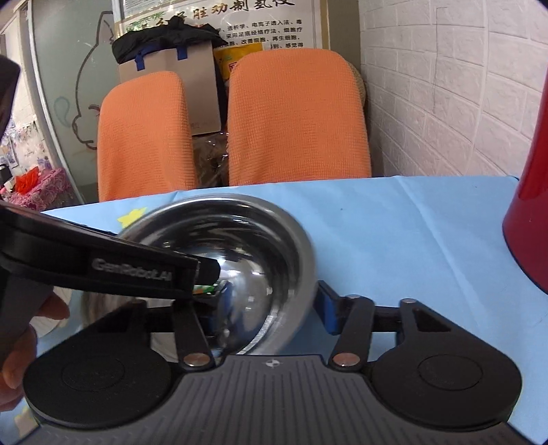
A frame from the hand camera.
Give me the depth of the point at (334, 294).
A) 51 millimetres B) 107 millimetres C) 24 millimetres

B) 107 millimetres

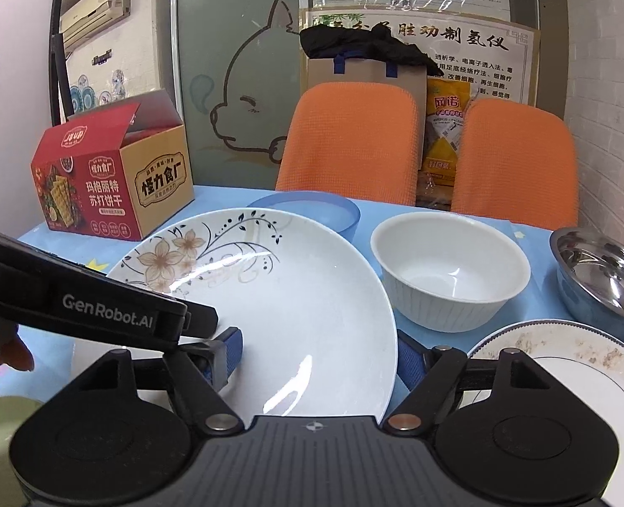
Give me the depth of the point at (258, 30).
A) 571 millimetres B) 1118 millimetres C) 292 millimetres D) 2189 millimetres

B) 1118 millimetres

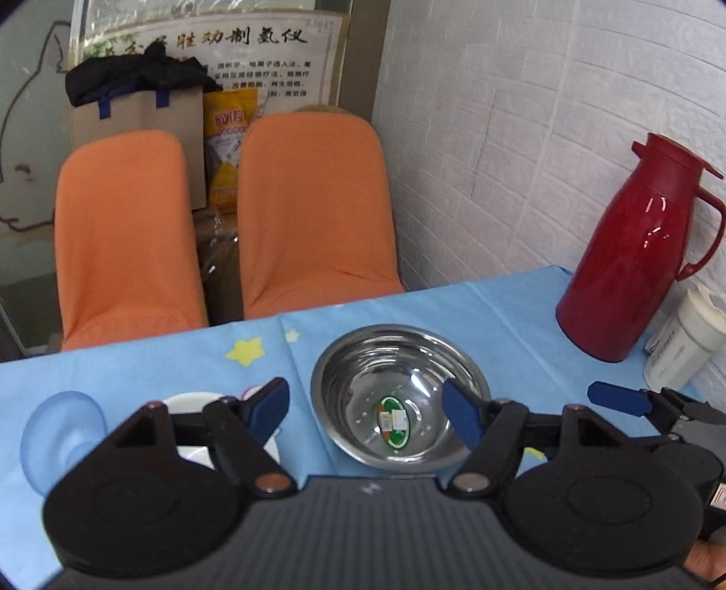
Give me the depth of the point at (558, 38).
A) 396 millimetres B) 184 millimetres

A) 396 millimetres

